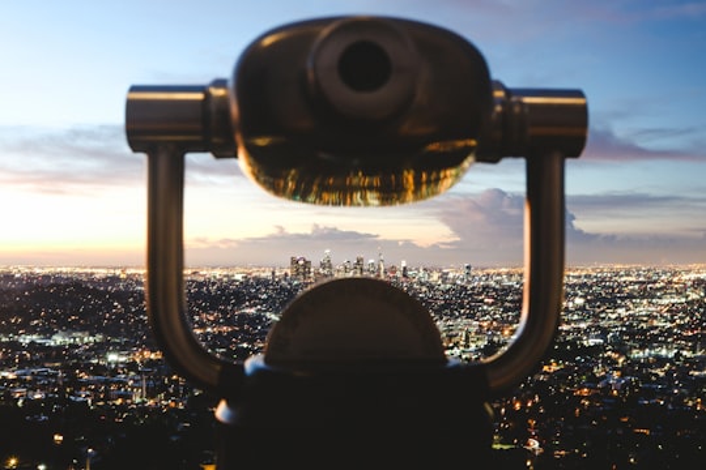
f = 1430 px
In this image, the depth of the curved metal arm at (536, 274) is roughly 56.9 inches.
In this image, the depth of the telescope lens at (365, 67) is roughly 48.3 inches.
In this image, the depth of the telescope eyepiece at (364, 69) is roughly 48.3 inches.
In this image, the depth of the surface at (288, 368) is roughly 51.5 inches.
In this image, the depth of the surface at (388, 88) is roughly 47.6 inches.
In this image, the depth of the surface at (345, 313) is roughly 52.8 inches.
